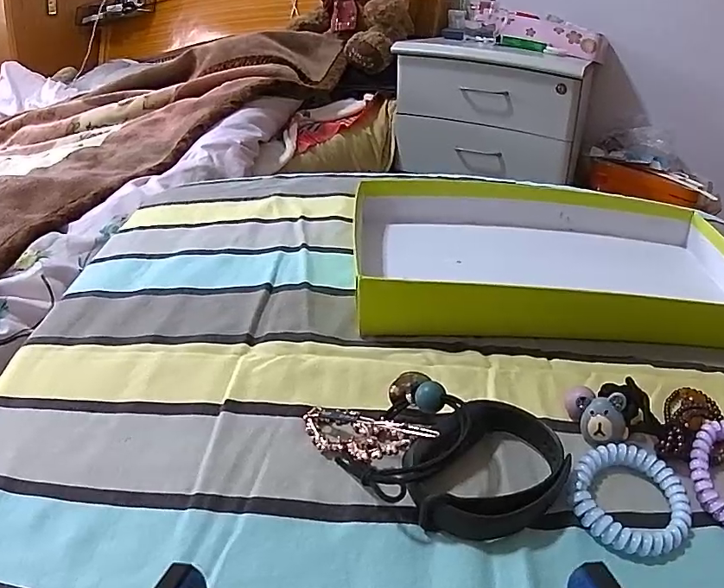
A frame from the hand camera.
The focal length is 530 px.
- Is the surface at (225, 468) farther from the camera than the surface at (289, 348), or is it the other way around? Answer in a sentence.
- The surface at (289, 348) is farther.
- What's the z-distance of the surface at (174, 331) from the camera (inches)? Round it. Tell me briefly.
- Close to 11 inches.
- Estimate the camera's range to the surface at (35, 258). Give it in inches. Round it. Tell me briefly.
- 20 inches.
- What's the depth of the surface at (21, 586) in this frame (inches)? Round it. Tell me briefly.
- Maybe 6 inches.
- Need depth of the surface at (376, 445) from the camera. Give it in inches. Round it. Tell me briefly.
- Roughly 8 inches from the viewpoint.
